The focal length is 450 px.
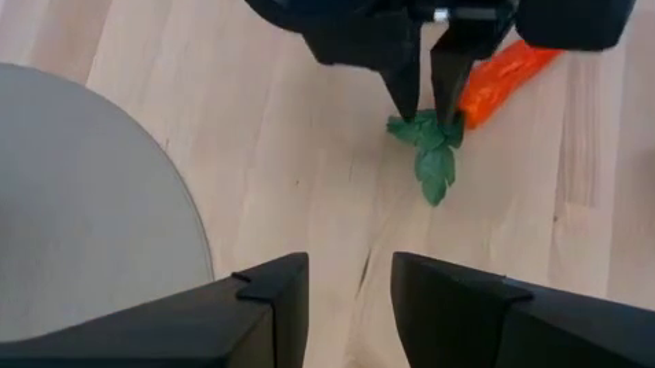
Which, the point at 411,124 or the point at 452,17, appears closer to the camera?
the point at 452,17

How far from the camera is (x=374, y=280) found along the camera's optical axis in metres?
0.330

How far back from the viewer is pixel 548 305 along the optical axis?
6.2 cm

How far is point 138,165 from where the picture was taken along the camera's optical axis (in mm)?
332

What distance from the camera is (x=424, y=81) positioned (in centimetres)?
36.3

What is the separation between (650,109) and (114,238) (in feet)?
1.442

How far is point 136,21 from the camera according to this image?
1.175 feet

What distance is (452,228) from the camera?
343mm

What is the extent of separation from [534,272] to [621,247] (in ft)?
0.242

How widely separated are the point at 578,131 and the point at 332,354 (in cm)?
26.5

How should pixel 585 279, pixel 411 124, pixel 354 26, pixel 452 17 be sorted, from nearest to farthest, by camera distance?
pixel 354 26, pixel 452 17, pixel 411 124, pixel 585 279

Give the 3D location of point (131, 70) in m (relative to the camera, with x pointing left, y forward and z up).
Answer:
(0.156, 0.349, 0.090)

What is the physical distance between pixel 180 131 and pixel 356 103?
140 millimetres

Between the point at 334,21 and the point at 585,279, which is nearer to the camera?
the point at 334,21

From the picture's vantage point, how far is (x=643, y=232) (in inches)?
13.98

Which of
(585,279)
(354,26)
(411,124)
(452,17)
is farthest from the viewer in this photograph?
(585,279)

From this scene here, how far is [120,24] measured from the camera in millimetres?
356

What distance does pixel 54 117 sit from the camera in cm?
33.4

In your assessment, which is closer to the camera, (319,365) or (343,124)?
(319,365)

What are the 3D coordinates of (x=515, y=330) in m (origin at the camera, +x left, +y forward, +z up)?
(-0.025, 0.060, -0.020)

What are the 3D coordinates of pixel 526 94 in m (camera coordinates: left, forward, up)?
(-0.162, 0.371, 0.073)

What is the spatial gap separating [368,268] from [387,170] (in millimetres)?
77
